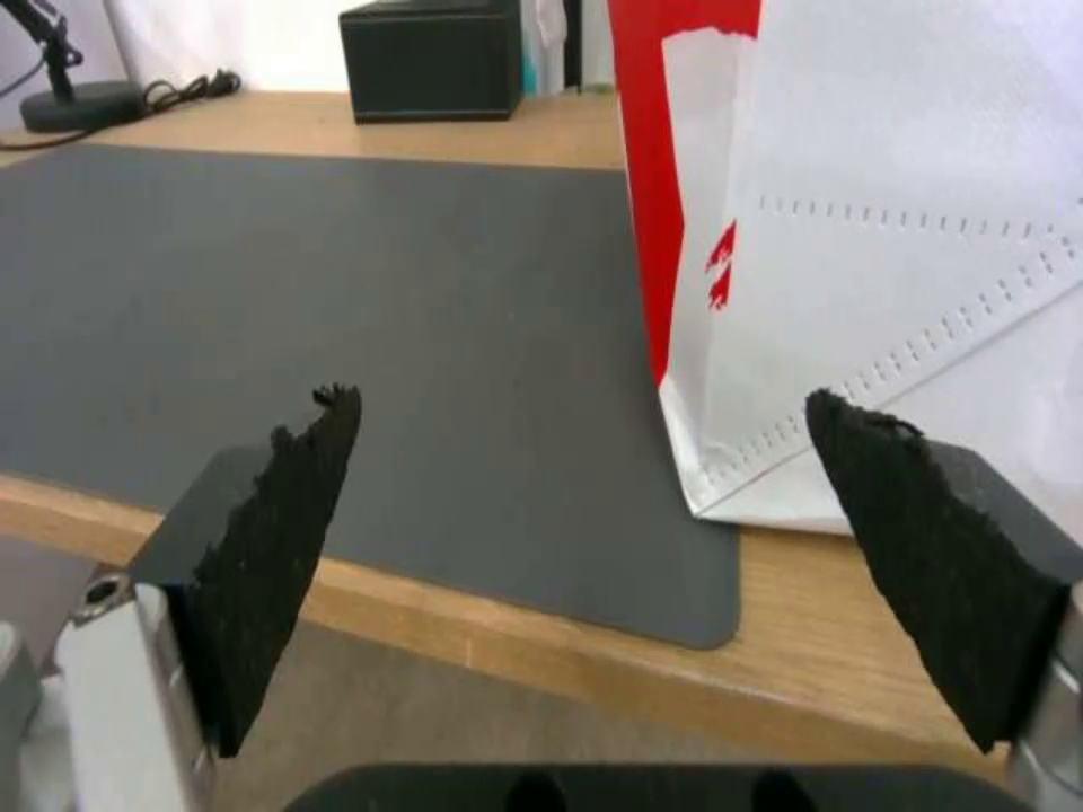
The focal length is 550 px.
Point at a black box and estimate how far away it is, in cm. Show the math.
Location: (426, 60)
Endpoints: (346, 62), (521, 57)
Size in pixels = √((521 − 346)² + (62 − 57)²) = 175 px
True size ≈ 21.4 cm
Distance = focal length × true size / size in pixels = 550 × 21.4 / 175 = 67.3 cm
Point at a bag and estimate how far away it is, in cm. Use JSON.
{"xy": [855, 184], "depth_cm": 16.4}
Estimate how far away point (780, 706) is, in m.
0.184
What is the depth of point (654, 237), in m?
0.221
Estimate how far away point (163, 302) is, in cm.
39.2
